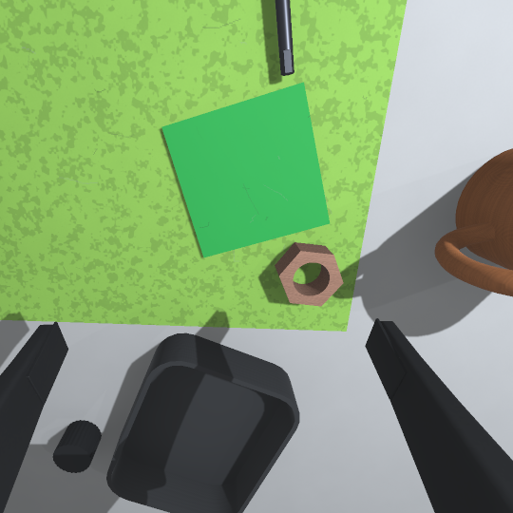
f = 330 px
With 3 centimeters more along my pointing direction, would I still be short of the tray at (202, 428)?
yes
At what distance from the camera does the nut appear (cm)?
19.7 centimeters
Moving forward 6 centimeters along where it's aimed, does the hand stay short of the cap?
no
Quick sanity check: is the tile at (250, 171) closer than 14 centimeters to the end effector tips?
yes
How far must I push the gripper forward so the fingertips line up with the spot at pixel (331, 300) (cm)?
7.4 centimeters
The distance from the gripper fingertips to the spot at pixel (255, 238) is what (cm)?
8.9 centimeters
